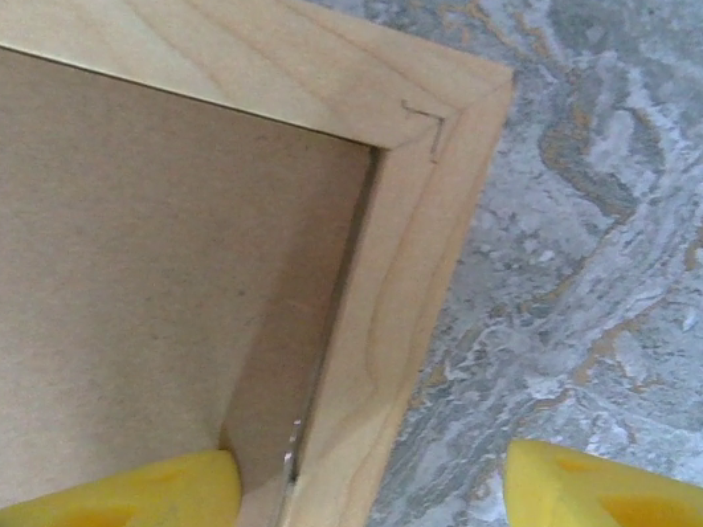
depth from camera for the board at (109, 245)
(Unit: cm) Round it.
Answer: Maybe 8 cm.
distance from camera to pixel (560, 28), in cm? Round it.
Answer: That's 8 cm.
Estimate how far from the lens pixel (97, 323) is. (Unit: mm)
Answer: About 87 mm.
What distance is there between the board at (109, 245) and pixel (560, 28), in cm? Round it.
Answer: Around 8 cm, point to point.
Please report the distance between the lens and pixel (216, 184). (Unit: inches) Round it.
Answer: 3 in.
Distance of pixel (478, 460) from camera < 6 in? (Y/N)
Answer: Y.
